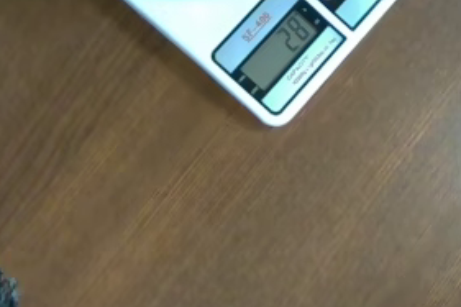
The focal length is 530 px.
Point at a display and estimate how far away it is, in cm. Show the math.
Location: (291, 38)
Edges: (253, 80), (306, 19)
Size in pixels = √((306 - 253)² + (80 - 19)²) = 81 px
Real size ≈ 5.1 cm
Distance from the camera = focal length · real size / size in pixels = 530 · 5.1 / 81 = 33.4 cm
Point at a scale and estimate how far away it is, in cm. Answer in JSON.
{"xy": [268, 4], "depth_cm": 33.1}
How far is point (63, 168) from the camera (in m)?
0.331
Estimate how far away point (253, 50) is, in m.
0.327
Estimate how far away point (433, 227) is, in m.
0.336
